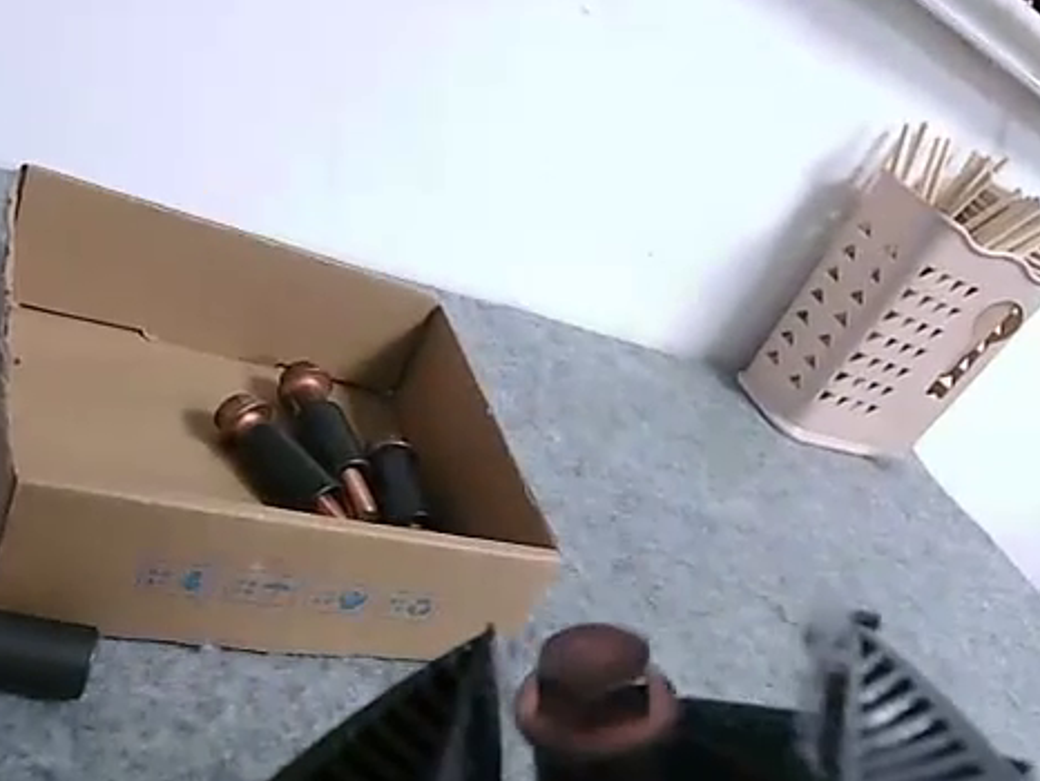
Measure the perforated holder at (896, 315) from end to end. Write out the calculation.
Actual size ~ 16.3 cm
Edges: (822, 444), (966, 232)
Size in the image = sqrt((966 - 822)**2 + (444 - 232)**2) = 256 px
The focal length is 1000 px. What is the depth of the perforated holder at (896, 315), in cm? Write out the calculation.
Depth = focal length * actual size / size in the image = 1000 * 16.3 / 256 = 63.7 cm
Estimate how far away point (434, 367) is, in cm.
40.6
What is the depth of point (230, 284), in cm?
37.1
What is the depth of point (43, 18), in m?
0.387
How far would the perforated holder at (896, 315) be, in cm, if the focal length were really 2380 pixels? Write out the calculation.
Depth = focal length * actual size / size in the image = 2380 * 16.3 / 256 = 151.5 cm
